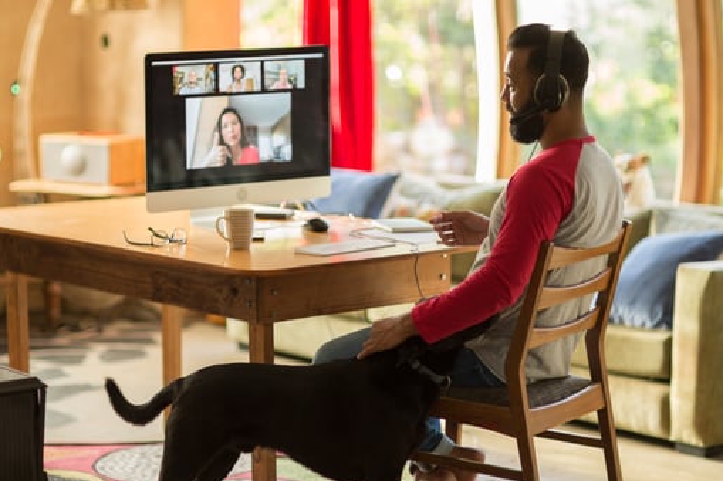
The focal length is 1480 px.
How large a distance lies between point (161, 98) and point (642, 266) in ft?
6.34

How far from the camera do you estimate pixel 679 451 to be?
4893 millimetres

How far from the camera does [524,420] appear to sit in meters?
3.52

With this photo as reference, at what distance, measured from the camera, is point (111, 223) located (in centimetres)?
452

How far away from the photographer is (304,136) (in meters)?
4.51

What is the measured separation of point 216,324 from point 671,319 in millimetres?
2679

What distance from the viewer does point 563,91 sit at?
3549mm

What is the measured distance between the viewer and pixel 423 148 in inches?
289

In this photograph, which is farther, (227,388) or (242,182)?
(242,182)

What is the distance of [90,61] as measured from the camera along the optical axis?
7624 mm

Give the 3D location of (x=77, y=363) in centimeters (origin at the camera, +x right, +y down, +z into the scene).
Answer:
(-119, 52, 617)

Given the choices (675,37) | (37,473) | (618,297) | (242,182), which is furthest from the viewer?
(675,37)

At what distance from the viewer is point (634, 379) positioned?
16.5 feet

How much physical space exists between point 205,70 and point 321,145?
0.47 meters

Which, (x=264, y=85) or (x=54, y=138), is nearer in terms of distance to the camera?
(x=264, y=85)

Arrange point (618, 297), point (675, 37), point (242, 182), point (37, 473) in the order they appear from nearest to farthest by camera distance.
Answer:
point (37, 473), point (242, 182), point (618, 297), point (675, 37)

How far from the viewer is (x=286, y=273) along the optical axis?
147 inches

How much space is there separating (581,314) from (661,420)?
4.32ft

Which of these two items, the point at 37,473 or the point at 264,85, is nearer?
the point at 37,473

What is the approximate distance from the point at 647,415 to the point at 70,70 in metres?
3.92

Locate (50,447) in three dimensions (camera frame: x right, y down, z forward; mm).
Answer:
(-1028, 685, 4864)

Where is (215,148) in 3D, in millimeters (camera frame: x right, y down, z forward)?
(-426, -269, 4300)

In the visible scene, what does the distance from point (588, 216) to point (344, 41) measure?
354 cm
